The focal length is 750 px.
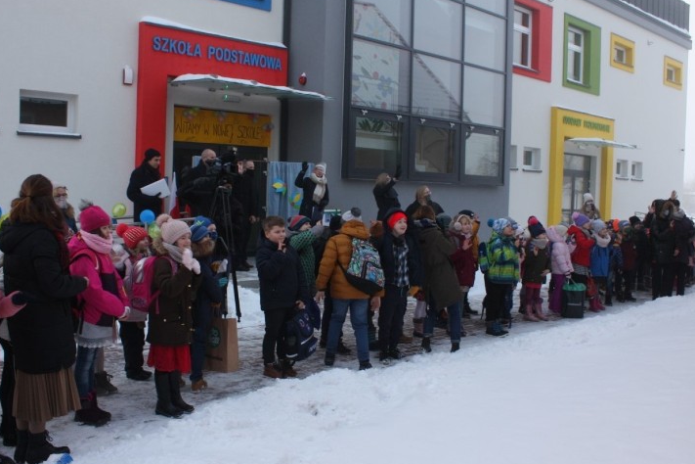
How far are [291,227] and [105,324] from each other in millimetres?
2494

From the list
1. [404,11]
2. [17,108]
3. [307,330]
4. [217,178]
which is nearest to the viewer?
[307,330]

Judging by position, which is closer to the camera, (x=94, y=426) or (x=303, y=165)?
(x=94, y=426)

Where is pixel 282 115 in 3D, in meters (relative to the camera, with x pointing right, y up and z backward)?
(-1.21, 2.18, -14.04)

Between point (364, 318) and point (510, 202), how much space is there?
13.1 m

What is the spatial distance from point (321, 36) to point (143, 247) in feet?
25.4

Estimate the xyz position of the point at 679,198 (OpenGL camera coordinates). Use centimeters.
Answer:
(1253, 127, -2882)

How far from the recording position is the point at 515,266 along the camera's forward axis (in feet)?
31.6

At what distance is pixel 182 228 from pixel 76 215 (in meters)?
6.58

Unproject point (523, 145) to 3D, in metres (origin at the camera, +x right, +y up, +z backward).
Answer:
(4.69, 2.31, -20.22)

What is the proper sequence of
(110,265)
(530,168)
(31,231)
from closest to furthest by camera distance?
(31,231)
(110,265)
(530,168)

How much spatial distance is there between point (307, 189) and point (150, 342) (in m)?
6.35

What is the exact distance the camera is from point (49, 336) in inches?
181

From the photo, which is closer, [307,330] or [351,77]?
[307,330]

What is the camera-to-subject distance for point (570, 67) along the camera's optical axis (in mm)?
22308

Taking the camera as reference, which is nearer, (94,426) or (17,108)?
(94,426)

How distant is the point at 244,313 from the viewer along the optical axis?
9.87m

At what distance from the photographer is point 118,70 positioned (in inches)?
458

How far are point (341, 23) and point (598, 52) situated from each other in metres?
12.1

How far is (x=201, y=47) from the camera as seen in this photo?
1252cm

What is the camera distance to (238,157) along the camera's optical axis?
13.6m

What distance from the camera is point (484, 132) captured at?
17.0 metres

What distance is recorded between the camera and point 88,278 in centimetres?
500
